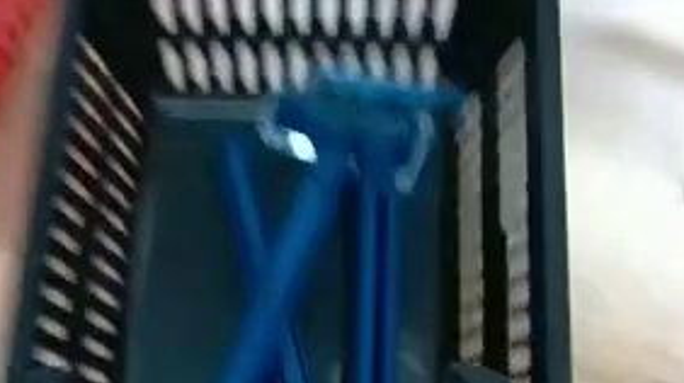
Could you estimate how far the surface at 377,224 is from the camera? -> Approx. 20.8 centimetres
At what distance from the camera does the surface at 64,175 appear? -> Approx. 17.3 centimetres
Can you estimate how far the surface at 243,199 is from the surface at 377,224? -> Approx. 3.5 centimetres
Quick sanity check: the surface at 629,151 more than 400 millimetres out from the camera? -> Nope
